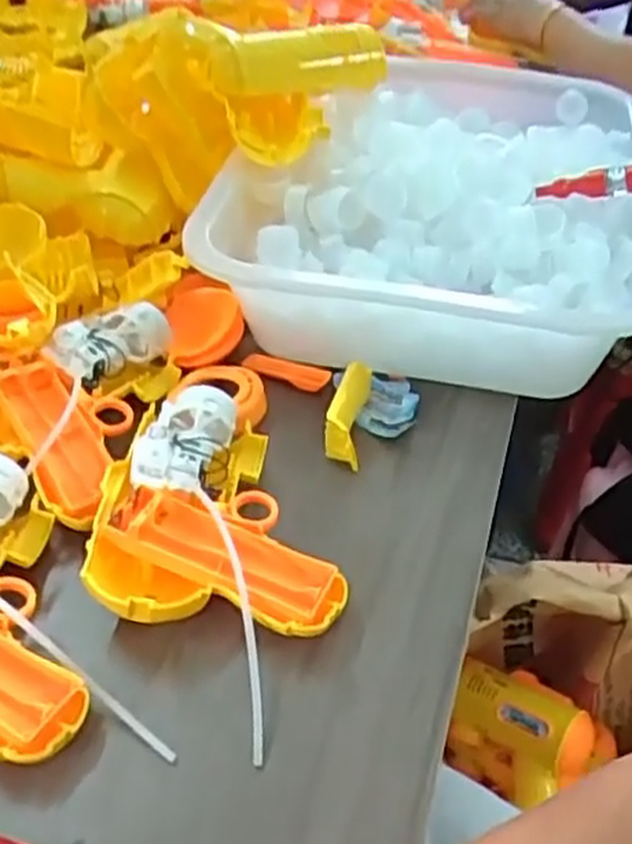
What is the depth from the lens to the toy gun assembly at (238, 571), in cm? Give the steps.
Edges: (191, 385), (260, 766)
Physical size across the line of sight ≈ 19.3 cm
Apparent size = sqrt((260 - 191)^2 + (766 - 385)^2) = 387 px
Focal length ≈ 850 px
Distance = focal length * physical size / apparent size = 850 * 19.3 / 387 = 42.4 cm
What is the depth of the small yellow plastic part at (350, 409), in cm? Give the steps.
Edges: (354, 362), (338, 462)
Physical size across the line of sight ≈ 6.1 cm
Apparent size = sqrt((354 - 338)^2 + (462 - 362)^2) = 101 px
Distance = focal length * physical size / apparent size = 850 * 6.1 / 101 = 51.3 cm
